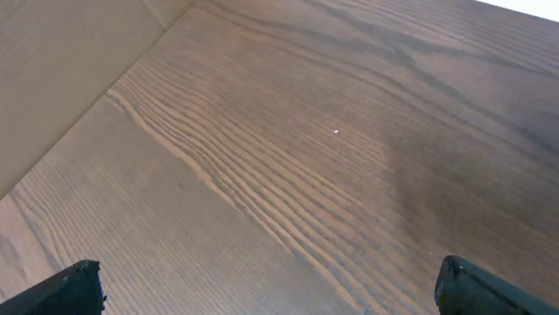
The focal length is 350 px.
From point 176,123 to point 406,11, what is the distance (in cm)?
31.7

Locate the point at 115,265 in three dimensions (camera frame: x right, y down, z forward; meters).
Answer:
(-0.182, 0.119, 0.378)

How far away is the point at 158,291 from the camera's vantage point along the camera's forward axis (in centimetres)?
35.3

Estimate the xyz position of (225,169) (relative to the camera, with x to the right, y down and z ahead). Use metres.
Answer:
(-0.062, 0.013, 0.397)

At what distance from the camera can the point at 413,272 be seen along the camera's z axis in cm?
30.5

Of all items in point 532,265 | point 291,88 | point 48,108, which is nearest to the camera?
point 532,265

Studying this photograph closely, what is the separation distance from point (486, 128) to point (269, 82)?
0.239 metres

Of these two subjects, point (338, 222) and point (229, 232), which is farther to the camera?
point (229, 232)

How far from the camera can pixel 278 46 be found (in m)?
0.461

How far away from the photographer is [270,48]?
1.522 ft

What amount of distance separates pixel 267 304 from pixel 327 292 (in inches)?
2.19

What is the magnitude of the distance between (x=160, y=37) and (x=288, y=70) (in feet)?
0.760

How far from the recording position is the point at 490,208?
312 mm

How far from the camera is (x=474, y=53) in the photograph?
383mm

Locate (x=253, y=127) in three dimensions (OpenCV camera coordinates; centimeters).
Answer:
(-3.1, -3.6, 41.3)

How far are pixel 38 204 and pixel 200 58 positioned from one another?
0.960 ft

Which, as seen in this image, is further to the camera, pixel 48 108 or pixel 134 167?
pixel 48 108

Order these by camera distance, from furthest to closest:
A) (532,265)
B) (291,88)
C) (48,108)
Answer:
(48,108), (291,88), (532,265)

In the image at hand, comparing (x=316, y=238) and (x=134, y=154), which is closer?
(x=316, y=238)

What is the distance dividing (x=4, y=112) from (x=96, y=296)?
461 mm

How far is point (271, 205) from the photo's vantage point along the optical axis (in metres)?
0.364

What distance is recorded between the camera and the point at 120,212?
1.335 feet

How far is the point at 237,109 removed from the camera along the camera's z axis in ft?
1.413
